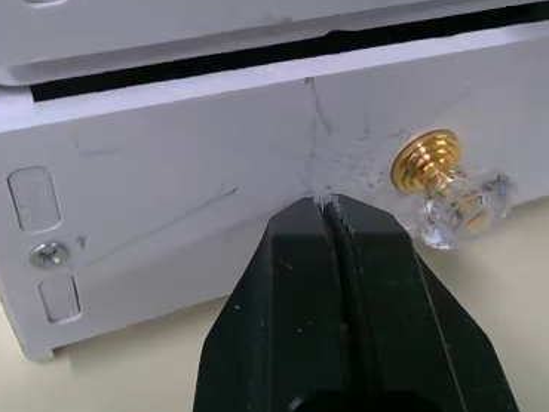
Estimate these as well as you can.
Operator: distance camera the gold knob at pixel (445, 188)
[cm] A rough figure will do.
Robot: Estimated at 10 cm.
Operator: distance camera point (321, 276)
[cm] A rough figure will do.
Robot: Estimated at 7 cm.
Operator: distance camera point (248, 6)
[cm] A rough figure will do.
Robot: Estimated at 7 cm.
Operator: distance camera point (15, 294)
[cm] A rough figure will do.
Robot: Estimated at 9 cm.
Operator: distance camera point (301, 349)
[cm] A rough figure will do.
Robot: Estimated at 6 cm.
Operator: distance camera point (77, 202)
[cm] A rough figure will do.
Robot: Estimated at 8 cm.
